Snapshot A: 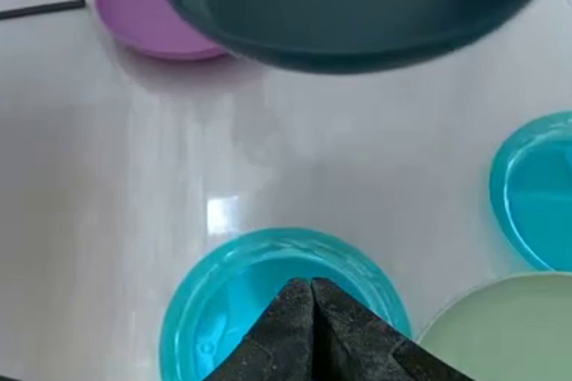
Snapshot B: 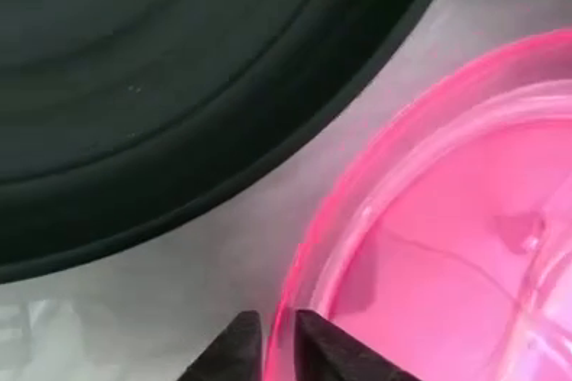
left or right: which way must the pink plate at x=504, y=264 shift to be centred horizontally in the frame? left
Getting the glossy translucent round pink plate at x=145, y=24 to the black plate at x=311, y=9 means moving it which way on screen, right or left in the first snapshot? right
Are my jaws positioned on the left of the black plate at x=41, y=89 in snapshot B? no
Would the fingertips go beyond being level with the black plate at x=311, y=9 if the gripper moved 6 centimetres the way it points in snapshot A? no
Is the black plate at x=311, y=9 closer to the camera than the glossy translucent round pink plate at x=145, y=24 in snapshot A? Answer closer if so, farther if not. closer
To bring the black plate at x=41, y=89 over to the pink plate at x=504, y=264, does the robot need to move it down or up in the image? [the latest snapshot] down
